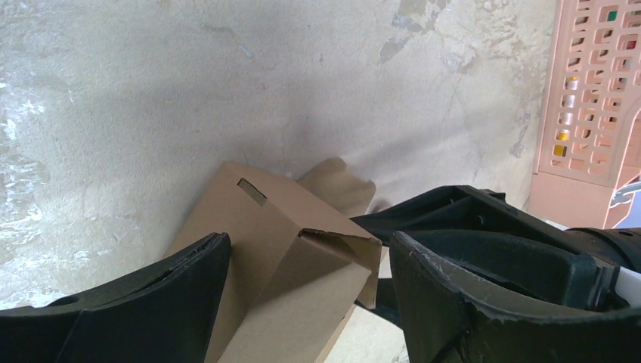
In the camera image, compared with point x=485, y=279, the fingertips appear higher.
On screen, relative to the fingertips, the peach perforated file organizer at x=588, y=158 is higher.
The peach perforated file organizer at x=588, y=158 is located 40.0 centimeters from the end effector's fingertips.
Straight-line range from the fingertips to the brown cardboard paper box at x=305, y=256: 1.4 centimeters.
